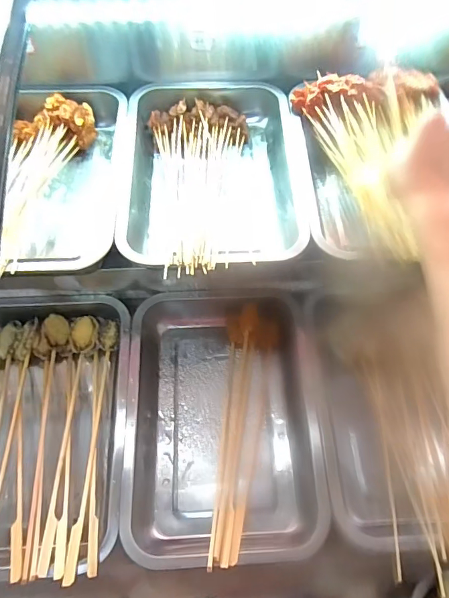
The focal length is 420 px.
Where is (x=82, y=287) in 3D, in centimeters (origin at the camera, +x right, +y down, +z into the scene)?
(-18.0, -1.4, 54.7)

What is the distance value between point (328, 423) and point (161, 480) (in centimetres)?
21.3

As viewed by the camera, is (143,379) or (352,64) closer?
(143,379)

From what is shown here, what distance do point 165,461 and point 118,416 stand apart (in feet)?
0.255

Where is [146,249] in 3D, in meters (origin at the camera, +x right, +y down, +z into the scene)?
(-0.091, -0.056, 0.503)

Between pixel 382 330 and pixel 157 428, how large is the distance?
11.88 inches

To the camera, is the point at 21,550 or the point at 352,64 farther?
the point at 352,64

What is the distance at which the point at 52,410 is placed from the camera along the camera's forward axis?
514 millimetres

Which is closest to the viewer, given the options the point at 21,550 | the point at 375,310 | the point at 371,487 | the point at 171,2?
the point at 21,550

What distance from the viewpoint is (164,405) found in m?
0.522

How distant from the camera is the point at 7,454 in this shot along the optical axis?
0.458m

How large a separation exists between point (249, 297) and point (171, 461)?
22.7 centimetres

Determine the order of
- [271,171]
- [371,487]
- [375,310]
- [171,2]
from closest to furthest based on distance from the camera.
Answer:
[371,487] < [375,310] < [271,171] < [171,2]

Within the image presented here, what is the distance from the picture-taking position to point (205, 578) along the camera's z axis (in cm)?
55.1

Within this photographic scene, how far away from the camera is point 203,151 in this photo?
1.870 feet

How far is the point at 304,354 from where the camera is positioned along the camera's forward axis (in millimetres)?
540

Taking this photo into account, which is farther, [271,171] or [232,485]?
[271,171]

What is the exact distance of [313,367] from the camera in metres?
0.534

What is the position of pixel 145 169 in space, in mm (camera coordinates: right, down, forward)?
(-101, -164, 559)

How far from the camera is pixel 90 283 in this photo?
55.3cm

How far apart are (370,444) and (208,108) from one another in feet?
1.586

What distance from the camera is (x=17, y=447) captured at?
0.469 meters

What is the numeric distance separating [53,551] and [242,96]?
60.1 cm
